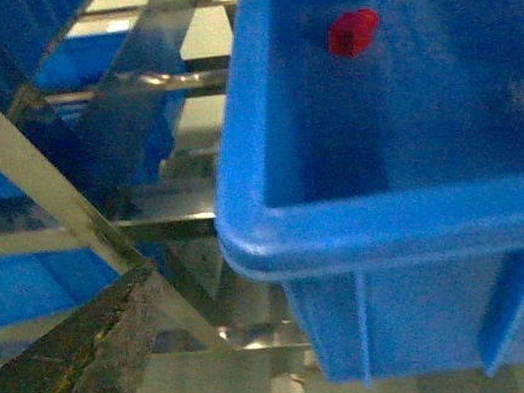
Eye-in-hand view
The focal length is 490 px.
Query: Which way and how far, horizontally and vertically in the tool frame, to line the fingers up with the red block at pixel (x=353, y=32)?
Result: You'd move 0.7in to the right and 2.3in down.
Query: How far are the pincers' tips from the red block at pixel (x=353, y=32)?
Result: Around 17.3in, I'd say.
